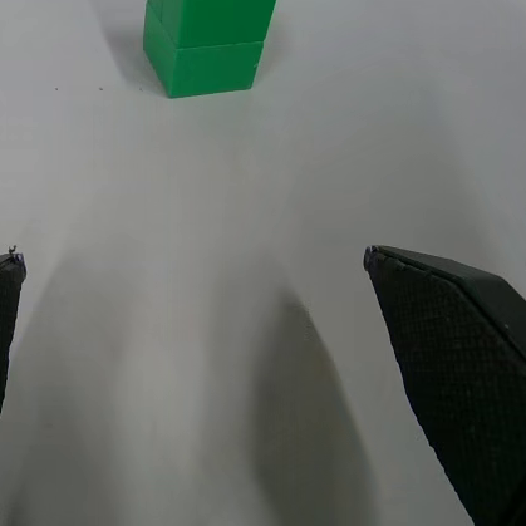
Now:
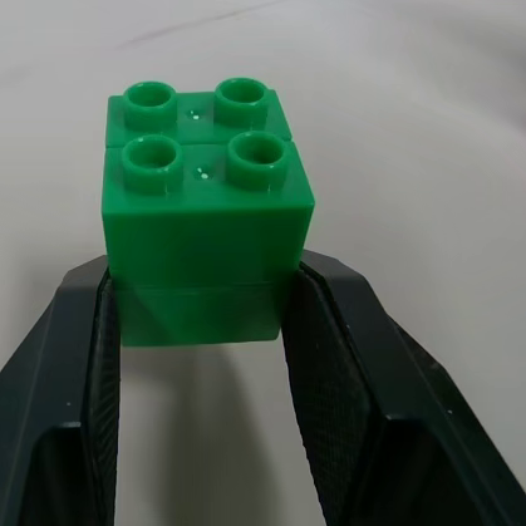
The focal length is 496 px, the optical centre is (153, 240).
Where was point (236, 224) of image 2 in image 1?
moved
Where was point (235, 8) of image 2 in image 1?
out of view
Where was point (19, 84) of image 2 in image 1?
out of view
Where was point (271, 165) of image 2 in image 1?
moved
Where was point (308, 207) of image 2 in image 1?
moved
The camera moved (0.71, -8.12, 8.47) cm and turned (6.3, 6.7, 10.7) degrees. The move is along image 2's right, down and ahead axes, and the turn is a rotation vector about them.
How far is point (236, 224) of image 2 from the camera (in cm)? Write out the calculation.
Same point in image 1: it moved, so can't triangulate
Estimated depth ~ 7.8 cm
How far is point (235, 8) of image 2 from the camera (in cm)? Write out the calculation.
Same point in image 1: out of view, so can't triangulate
Estimated depth ~ 29.1 cm
